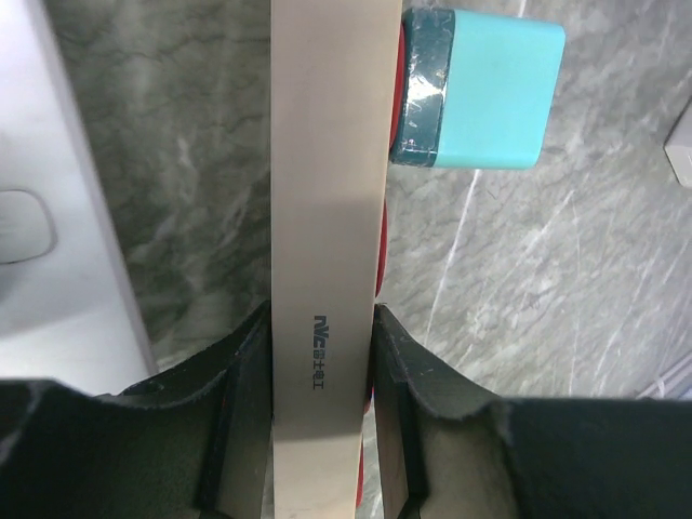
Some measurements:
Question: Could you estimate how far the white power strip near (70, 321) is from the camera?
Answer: 3.9 in.

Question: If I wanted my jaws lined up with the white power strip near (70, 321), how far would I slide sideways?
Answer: 2.3 in left.

